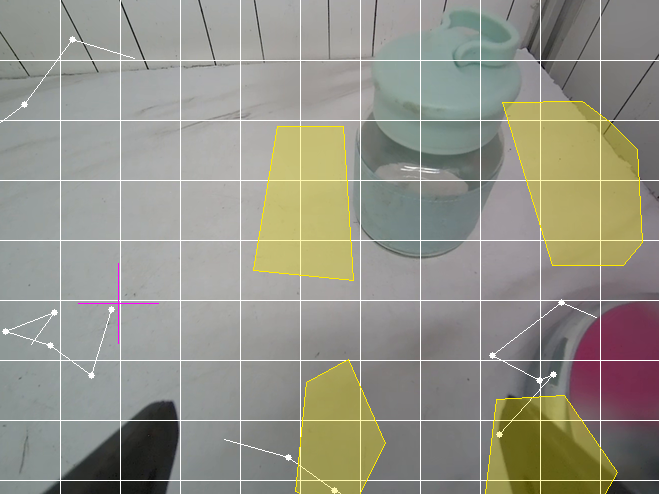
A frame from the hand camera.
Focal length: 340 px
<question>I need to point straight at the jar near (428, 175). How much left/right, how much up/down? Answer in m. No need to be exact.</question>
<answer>0.04 m to the right; 0.04 m up</answer>
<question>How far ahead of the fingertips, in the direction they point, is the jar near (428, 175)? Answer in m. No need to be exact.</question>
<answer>0.09 m</answer>
